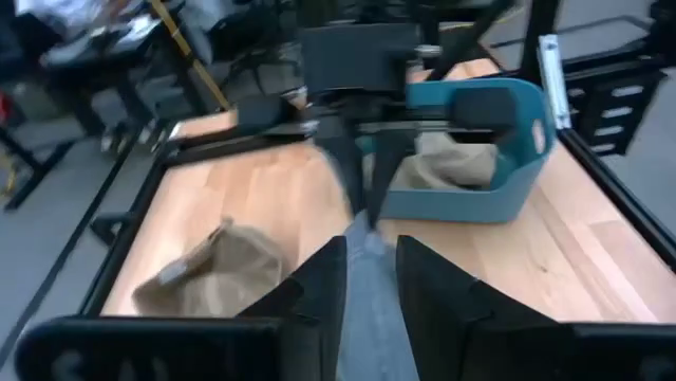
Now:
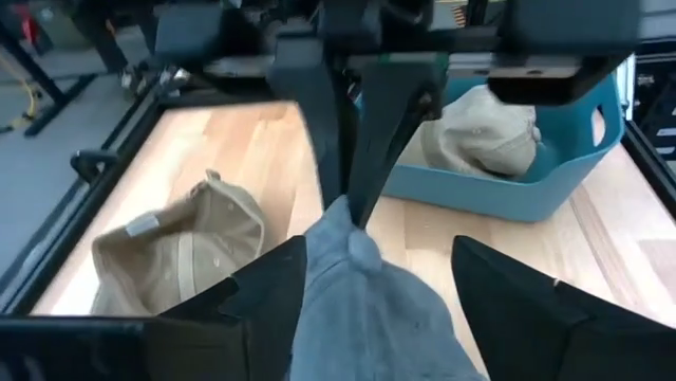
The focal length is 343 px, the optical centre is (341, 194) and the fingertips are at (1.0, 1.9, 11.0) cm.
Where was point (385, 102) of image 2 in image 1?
[384, 152]
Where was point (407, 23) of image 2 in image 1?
[395, 106]
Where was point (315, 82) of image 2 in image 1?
[340, 142]
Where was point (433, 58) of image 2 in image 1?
[412, 126]
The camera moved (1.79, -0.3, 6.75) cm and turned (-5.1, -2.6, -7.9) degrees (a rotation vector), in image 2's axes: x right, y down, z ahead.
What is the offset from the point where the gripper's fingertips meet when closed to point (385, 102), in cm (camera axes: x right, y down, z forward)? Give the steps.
In image 1: (384, 152)
Lens distortion: small
Without the rotation = (384, 152) rotated by (5.1, 2.6, 7.9) degrees = (408, 128)
Shift in y = 128 - 102 = 26 px
Pixels from centre = 128 - 194 = -66 px
Depth = (focal length · move down - pixels from centre · move ahead) / shift = (343 · (-0.3) - (-66) · 6.75) / 26 = (-102.9 - (-445.5)) / 26 = 342.6 / 26 = 13.2 cm
Right of the camera = (x - centre x) · depth / focal length = (385 - 341) · 13.2 / 343 = 1.7 cm
Down from the camera = (y - centre y) · depth / focal length = (102 - 194) · 13.2 / 343 = -3.5 cm
From the fingertips = (right, down, depth) - fingertips = (1.7, -3.5, 13.2) - (1.0, 1.9, 11.0) = (0.7, -5.4, 2.2) cm
If I closed now, would that point be between the fingertips? no
